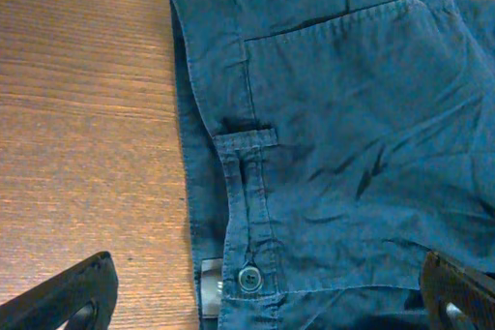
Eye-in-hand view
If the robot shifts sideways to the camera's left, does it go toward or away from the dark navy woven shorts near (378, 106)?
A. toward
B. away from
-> B. away from
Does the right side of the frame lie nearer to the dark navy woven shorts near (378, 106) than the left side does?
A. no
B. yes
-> B. yes
